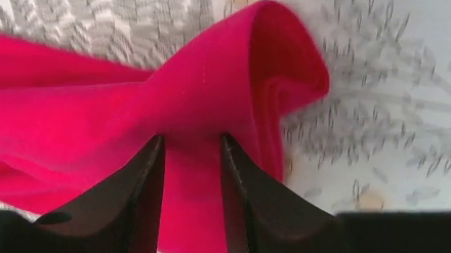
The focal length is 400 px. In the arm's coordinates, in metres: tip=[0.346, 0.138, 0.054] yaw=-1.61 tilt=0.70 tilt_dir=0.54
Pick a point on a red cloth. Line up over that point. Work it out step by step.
Red cloth: at (17, 122)
Spot straight below the gripper: (194, 140)
Gap right in the image ≈ -0.107 m
Gap up in the image ≈ -0.015 m, after correcting for the viewing angle (in raw pixels, the point is above the landing spot)
Image right, in the arm's axes = (cos(yaw), sin(yaw)) = (cos(-1.61), sin(-1.61)) = (-0.039, -0.999)
Image up, in the arm's axes = (-sin(yaw), cos(yaw)) = (0.999, -0.039)
Move = gap right × image right + gap up × image up = -0.107 × (-0.039, -0.999) + (-0.015) × (0.999, -0.039) = (-0.011, 0.107) m
New position = tip + move = (0.346, 0.138) + (-0.011, 0.107) = (0.335, 0.245) m
Distance to move = √((-0.011)² + 0.107²) = 0.108 m
Lined up before the move (within 0.02 m)? 0.108 ≥ 0.02, so no
